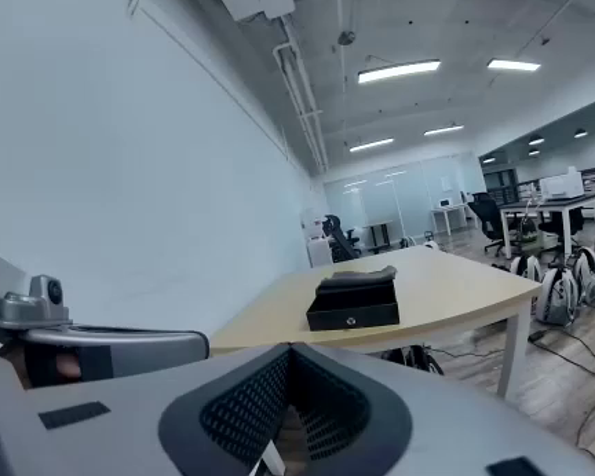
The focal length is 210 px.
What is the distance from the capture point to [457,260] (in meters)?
0.748

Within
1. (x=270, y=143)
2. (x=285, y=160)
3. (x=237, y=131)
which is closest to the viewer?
(x=237, y=131)

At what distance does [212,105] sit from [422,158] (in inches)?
204.49

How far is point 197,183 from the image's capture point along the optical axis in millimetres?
841

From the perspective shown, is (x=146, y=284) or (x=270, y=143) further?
(x=270, y=143)

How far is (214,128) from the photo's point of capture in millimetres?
1066

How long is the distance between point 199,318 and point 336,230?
1.684 metres

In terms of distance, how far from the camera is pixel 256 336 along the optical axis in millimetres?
598

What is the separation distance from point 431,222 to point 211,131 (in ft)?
16.531

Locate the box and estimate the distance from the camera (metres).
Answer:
[353, 301], 0.632 metres

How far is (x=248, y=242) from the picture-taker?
1.188 meters

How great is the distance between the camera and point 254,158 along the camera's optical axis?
1598 mm

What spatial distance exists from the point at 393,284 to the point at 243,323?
1.775 ft

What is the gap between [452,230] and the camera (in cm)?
441.7

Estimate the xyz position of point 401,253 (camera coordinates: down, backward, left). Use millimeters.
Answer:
(98, -1198, -640)

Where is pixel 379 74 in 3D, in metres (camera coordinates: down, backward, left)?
(-2.282, -2.348, -1.146)

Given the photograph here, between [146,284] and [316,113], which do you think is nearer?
[146,284]

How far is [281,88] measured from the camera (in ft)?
9.401
